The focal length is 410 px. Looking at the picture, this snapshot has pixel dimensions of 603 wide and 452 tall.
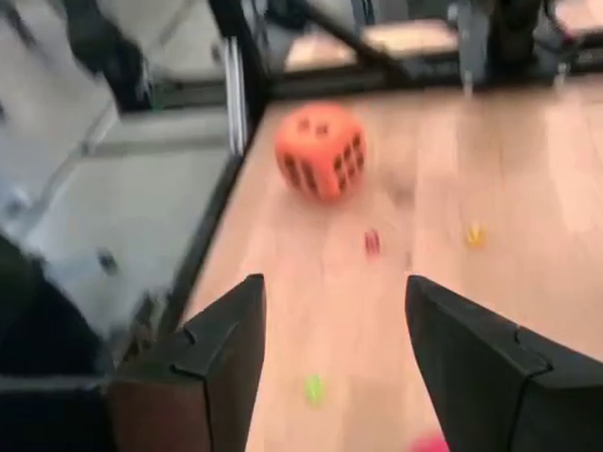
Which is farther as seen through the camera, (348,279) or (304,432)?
(348,279)

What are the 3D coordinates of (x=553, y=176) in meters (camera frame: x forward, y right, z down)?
(0.427, 0.266, -0.053)

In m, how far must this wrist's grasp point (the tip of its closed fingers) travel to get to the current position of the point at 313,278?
0.32

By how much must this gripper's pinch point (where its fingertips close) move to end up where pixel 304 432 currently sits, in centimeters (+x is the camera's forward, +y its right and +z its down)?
(22.6, -0.8, 15.3)

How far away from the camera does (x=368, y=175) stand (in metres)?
0.50

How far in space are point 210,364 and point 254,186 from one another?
48.7 cm

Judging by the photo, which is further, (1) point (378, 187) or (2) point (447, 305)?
(1) point (378, 187)

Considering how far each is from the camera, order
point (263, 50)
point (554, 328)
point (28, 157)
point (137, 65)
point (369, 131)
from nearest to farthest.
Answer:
point (554, 328)
point (369, 131)
point (263, 50)
point (137, 65)
point (28, 157)

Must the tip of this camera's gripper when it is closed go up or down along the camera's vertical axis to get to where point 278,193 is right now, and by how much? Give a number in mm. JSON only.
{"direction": "up", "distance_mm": 59}

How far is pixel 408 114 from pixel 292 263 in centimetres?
26.5

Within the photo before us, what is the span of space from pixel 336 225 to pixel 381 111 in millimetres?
204

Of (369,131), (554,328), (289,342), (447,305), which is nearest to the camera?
(447,305)

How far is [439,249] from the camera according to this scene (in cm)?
40.9

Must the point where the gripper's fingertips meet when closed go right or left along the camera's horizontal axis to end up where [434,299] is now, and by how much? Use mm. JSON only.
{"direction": "right", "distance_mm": 18}

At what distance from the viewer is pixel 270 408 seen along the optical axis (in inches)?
13.98

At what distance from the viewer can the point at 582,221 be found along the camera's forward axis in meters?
0.39

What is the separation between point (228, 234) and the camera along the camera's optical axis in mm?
499

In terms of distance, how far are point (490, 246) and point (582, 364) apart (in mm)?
363

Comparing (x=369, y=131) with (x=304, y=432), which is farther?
(x=369, y=131)

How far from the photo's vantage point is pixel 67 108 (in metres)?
2.72

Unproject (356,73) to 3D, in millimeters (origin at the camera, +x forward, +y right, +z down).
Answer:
(609, 82, -230)

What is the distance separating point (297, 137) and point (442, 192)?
0.568 feet

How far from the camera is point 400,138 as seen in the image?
52.3 cm

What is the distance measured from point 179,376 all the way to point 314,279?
0.37 metres

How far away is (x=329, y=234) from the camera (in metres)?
0.46

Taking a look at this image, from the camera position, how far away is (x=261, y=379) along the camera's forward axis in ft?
1.22

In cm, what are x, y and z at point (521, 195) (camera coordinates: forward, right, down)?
(42.3, 23.1, -3.2)
